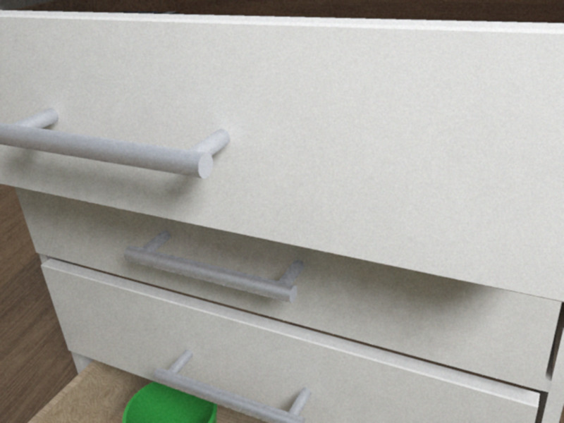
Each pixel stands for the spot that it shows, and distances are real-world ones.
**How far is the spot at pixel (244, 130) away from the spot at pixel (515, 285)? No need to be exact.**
That's roughly 13 cm.

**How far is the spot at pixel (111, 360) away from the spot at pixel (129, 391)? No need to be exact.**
That's roughly 13 cm.

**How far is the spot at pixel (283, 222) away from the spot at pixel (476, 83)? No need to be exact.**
That's roughly 11 cm.

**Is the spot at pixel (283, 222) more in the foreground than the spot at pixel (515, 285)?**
No.

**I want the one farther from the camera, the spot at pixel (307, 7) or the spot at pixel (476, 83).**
Probably the spot at pixel (307, 7).

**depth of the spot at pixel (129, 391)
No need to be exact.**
It's roughly 64 cm from the lens.

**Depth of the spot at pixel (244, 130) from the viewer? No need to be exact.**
25 cm from the camera.

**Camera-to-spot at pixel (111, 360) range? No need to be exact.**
53 cm.

